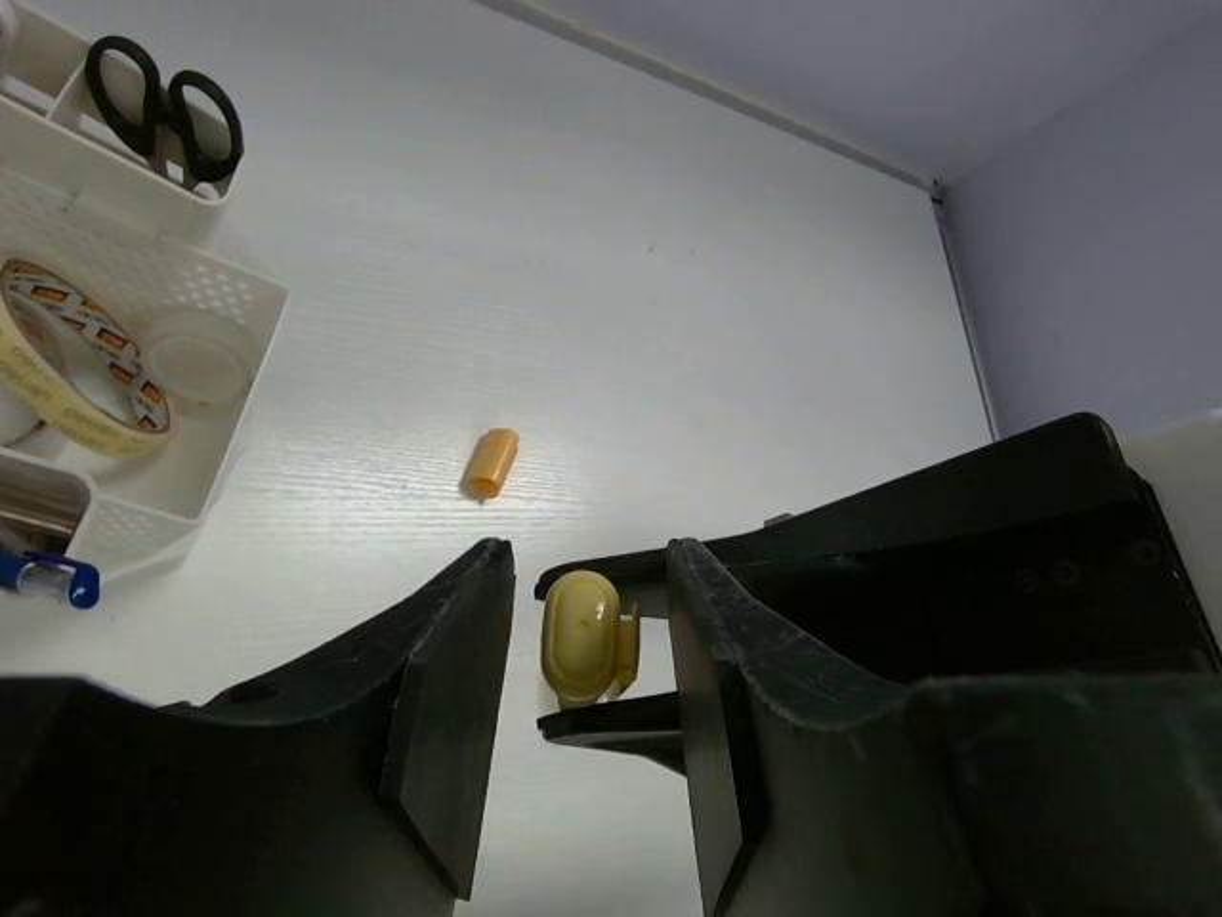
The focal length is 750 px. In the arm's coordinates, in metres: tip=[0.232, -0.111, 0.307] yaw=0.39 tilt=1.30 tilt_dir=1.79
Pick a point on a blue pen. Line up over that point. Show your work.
Blue pen: at (58, 577)
Spot straight below the gripper: (299, 676)
Offset right in the image ~ -0.098 m
Offset up in the image ~ 0.010 m
Image right, in the arm's axes = (cos(yaw), sin(yaw)) = (cos(0.39), sin(0.39)) = (0.925, 0.380)
Image up, in the arm's axes = (-sin(yaw), cos(yaw)) = (-0.380, 0.925)
Move = offset right * image right + offset up * image up = -0.098 * (0.925, 0.380) + 0.010 * (-0.380, 0.925) = (-0.094, -0.028) m
Goal = tip + move = (0.232, -0.111) + (-0.094, -0.028) = (0.138, -0.139) m
Distance to move = sqrt((-0.094)**2 + (-0.028)**2) = 0.098 m
Already lined up (within 0.02 m)? 0.098 >= 0.02, so no
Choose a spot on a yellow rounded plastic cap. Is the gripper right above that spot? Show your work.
Yellow rounded plastic cap: at (592, 644)
Spot straight below the gripper: (299, 676)
Offset right in the image ~ -0.004 m
Offset up in the image ~ -0.020 m (measured in the arm's xy plane; from this camera angle, the point appears above the landing spot)
Image right, in the arm's axes = (cos(yaw), sin(yaw)) = (cos(0.39), sin(0.39)) = (0.925, 0.380)
Image up, in the arm's axes = (-sin(yaw), cos(yaw)) = (-0.380, 0.925)
Move = offset right * image right + offset up * image up = -0.004 * (0.925, 0.380) + (-0.020) * (-0.380, 0.925) = (0.004, -0.020) m
Goal = tip + move = (0.232, -0.111) + (0.004, -0.020) = (0.236, -0.131) m
Distance to move = sqrt(0.004**2 + (-0.020)**2) = 0.02040 m
Lined up (within 0.02 m)? 0.02040 >= 0.02, so no
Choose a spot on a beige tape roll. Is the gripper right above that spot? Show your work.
Beige tape roll: at (27, 285)
Spot straight below the gripper: (299, 676)
Offset right in the image ~ -0.148 m
Offset up in the image ~ 0.159 m
Image right, in the arm's axes = (cos(yaw), sin(yaw)) = (cos(0.39), sin(0.39)) = (0.925, 0.380)
Image up, in the arm's axes = (-sin(yaw), cos(yaw)) = (-0.380, 0.925)
Move = offset right * image right + offset up * image up = -0.148 * (0.925, 0.380) + 0.159 * (-0.380, 0.925) = (-0.197, 0.091) m
Goal = tip + move = (0.232, -0.111) + (-0.197, 0.091) = (0.035, -0.020) m
Distance to move = sqrt((-0.197)**2 + 0.091**2) = 0.217 m
Lined up (within 0.02 m)? 0.217 >= 0.02, so no
